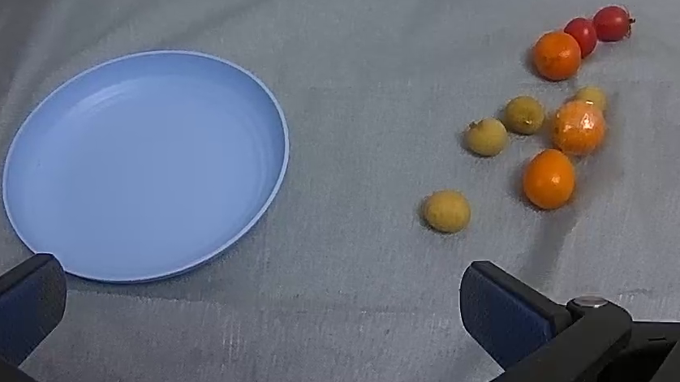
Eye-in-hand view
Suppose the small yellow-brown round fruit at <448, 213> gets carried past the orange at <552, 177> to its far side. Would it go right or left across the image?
right
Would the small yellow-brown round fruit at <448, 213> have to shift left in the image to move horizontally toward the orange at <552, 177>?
no
